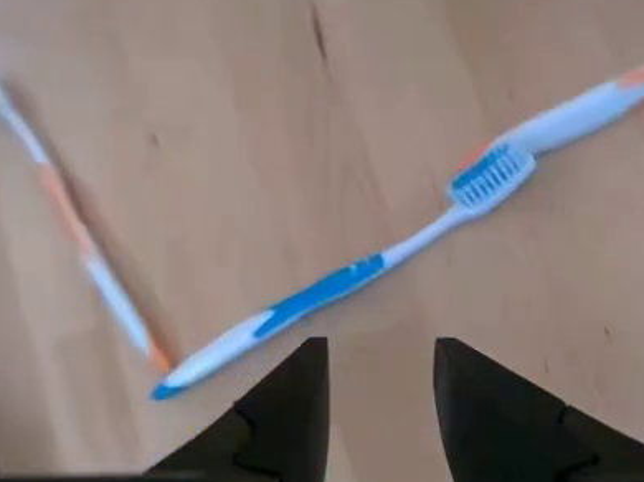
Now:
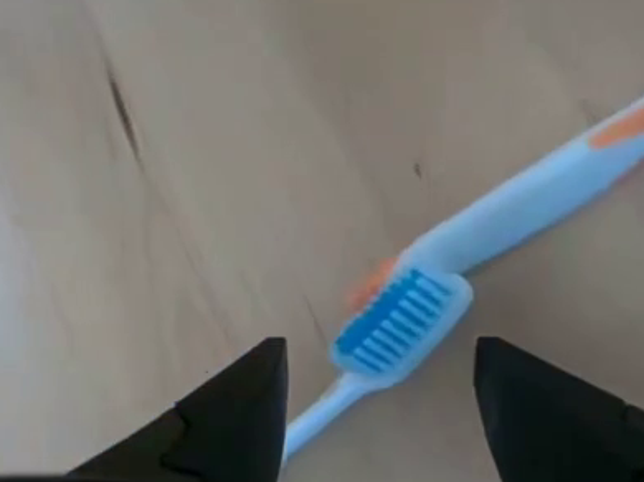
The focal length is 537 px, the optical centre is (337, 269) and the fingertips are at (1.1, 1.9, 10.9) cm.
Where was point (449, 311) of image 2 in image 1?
[522, 171]
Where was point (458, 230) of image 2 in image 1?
[531, 129]
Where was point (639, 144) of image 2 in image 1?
out of view
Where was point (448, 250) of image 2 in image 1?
[524, 139]
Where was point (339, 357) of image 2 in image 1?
[452, 192]
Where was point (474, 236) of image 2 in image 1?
[541, 133]
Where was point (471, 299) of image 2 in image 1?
[534, 169]
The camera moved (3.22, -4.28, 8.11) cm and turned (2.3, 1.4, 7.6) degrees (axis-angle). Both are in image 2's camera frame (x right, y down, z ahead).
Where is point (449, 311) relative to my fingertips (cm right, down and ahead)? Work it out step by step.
In image 1: (522, 171)
Lens distortion: small
With the camera's turn undone = (522, 171) rotated by (-2.3, -1.4, -7.6) degrees = (493, 171)
Shift in y = 171 - 311 = -140 px
Pixels from centre = 171 - 269 = -98 px
Depth = (focal length * move down - pixels from centre * move ahead) / shift = (537 * (-4.28) - (-98) * 8.11) / (-140) = (-2298.36 - (-794.78)) / (-140) = -1503.58 / (-140) = 10.7 cm
Right of the camera = (x - centre x) * depth / focal length = (449 - 337) * 10.7 / 537 = 2.2 cm
Down from the camera = (y - centre y) * depth / focal length = (311 - 269) * 10.7 / 537 = 0.8 cm
Offset = (right, down, depth) - fingertips = (2.2, 0.8, 10.7) - (1.1, 1.9, 10.9) = (1.1, -1.1, -0.2) cm
Between the fingers? maybe
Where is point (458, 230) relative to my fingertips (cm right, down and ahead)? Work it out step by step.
In image 1: (531, 129)
Lens distortion: small
With the camera's turn undone = (531, 129) rotated by (-2.3, -1.4, -7.6) degrees = (496, 130)
Shift in y = 130 - 230 = -100 px
Pixels from centre = 130 - 269 = -139 px
Depth = (focal length * move down - pixels from centre * move ahead) / shift = (537 * (-4.28) - (-139) * 8.11) / (-100) = (-2298.36 - (-1127.29)) / (-100) = -1171.07 / (-100) = 11.7 cm
Right of the camera = (x - centre x) * depth / focal length = (458 - 337) * 11.7 / 537 = 2.6 cm
Down from the camera = (y - centre y) * depth / focal length = (230 - 269) * 11.7 / 537 = -0.8 cm
Offset = (right, down, depth) - fingertips = (2.6, -0.8, 11.7) - (1.1, 1.9, 10.9) = (1.5, -2.7, 0.8) cm
Between the fingers? no
